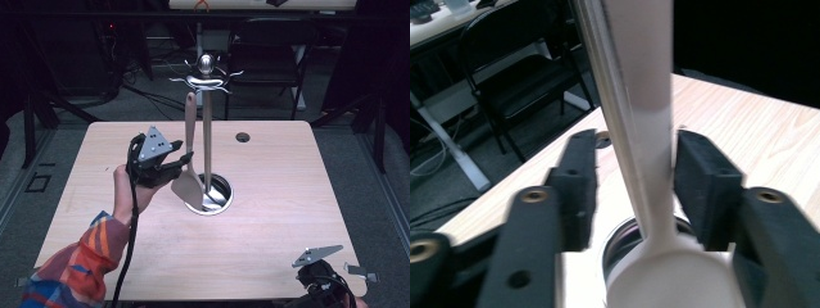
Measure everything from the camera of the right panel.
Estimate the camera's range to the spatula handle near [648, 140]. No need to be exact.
Approximately 9 cm
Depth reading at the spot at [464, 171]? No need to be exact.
Approximately 151 cm
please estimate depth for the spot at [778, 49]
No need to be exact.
Approximately 81 cm
